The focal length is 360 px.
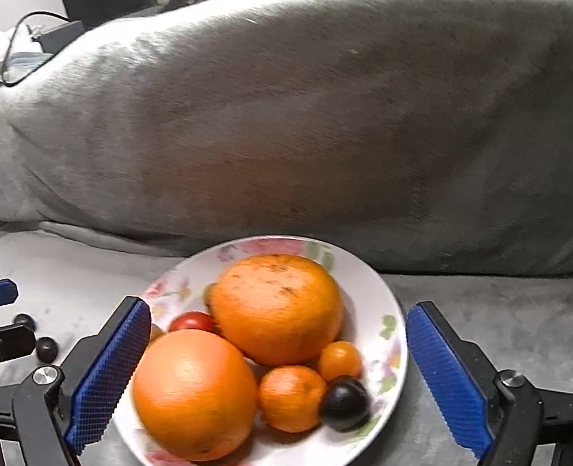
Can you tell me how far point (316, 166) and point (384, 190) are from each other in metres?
0.043

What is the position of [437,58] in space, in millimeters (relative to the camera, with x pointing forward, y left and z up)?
(146, -74, 83)

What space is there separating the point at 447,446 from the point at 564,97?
0.190 metres

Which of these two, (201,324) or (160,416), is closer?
(160,416)

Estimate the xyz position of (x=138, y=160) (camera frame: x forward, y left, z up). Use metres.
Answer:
(0.232, 0.104, 0.050)

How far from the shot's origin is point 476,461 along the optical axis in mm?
136

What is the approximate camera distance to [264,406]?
6.32 inches

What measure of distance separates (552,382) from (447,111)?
0.551ft

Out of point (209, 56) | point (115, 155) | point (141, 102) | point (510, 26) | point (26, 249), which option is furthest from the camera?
point (26, 249)

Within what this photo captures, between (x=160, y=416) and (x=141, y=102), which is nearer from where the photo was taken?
(x=160, y=416)

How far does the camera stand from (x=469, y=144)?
16.9cm

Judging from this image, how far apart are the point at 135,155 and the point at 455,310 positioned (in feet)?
0.792

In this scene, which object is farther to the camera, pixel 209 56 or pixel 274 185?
pixel 274 185

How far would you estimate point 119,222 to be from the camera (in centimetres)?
30.4

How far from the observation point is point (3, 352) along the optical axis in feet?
0.441

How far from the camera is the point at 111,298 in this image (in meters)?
0.280

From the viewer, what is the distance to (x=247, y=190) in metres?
0.229

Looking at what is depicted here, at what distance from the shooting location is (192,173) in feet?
0.750

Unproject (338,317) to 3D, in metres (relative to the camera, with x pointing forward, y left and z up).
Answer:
(0.188, -0.028, -0.046)

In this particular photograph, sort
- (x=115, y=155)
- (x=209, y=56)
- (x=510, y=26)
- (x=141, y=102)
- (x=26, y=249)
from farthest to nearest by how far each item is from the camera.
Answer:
(x=26, y=249) > (x=115, y=155) > (x=141, y=102) > (x=209, y=56) > (x=510, y=26)

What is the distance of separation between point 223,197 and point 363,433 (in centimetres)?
17.0

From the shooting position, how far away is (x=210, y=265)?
9.99 inches

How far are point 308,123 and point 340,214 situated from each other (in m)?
0.066
